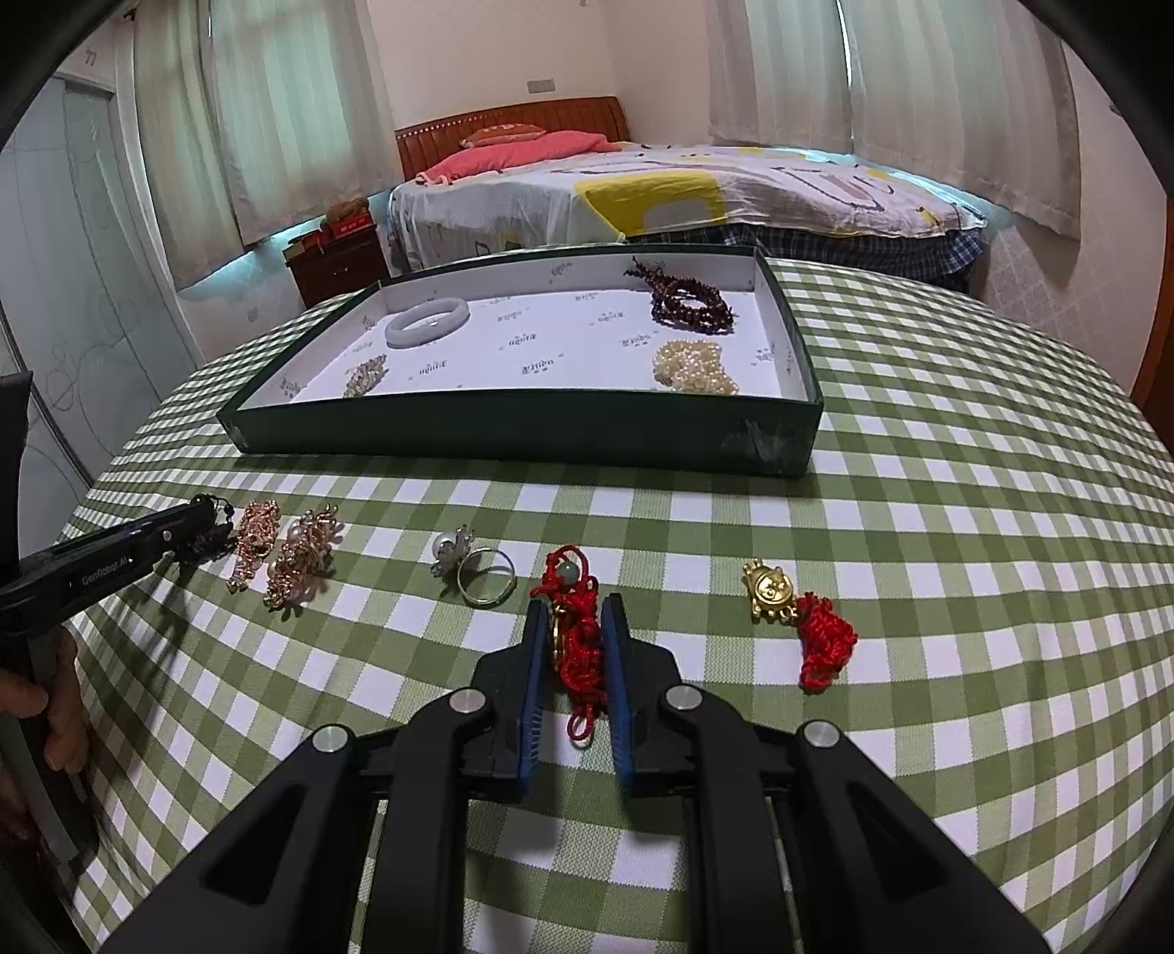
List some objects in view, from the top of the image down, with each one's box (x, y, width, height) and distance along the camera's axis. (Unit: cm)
- bed: [389, 97, 596, 194]; 55.3 cm
- red pillow: [461, 123, 85, 26]; 162.5 cm
- red pillow: [416, 131, 206, 54]; 163.5 cm
- brown wooden nightstand: [286, 226, 104, 82]; 171.5 cm
- green box tray: [219, 246, 604, 231]; 14.8 cm
- white jade bangle: [385, 298, 85, 51]; 33.5 cm
- pearl bracelet: [654, 341, 85, 55]; 20.0 cm
- rose gold bracelet: [227, 500, 53, 93]; 18.1 cm
- rose gold bracelet: [263, 505, 79, 105]; 15.4 cm

